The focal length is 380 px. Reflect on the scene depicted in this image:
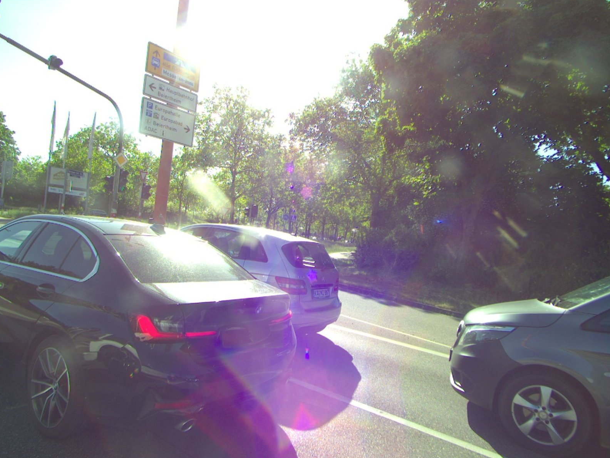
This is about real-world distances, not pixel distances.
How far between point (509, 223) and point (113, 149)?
120 feet

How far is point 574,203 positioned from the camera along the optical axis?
14.2 m

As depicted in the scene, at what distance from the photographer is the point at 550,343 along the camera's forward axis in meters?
3.35

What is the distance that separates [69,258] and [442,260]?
14.4 metres

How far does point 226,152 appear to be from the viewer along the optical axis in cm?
3769

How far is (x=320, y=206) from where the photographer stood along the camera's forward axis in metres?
30.4

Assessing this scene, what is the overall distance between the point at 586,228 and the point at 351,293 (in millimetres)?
9244

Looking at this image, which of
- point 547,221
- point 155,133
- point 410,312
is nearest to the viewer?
point 410,312

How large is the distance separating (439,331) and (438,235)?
961 cm

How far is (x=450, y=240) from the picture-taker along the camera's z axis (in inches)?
635

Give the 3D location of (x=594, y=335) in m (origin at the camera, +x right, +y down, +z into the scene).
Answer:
(2.40, 0.86, 3.21)

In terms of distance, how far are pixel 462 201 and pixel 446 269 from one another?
2657 millimetres

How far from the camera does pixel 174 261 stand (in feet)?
9.35

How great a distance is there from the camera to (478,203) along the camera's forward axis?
13.1 m

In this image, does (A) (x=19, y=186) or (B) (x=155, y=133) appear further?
(A) (x=19, y=186)

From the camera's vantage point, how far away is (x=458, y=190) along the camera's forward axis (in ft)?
44.3

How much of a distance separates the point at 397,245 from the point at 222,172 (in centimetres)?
2820

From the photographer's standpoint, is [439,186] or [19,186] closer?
[439,186]

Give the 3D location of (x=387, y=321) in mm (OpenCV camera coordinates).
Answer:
(1878, 2009, 8595)

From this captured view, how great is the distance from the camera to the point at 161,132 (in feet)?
42.2

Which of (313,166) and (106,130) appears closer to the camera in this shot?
(313,166)

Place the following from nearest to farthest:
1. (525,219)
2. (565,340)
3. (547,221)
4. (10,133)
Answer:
(565,340)
(547,221)
(525,219)
(10,133)

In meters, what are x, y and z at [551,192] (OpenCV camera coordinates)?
(9.47, -1.34, 14.92)
